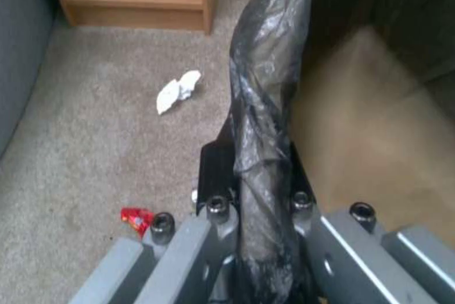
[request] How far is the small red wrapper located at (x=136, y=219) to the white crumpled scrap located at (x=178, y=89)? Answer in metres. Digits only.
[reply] 0.240
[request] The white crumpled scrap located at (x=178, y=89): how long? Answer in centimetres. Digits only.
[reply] 11.3
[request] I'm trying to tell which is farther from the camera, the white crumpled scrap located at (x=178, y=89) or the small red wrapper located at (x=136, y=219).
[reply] white crumpled scrap
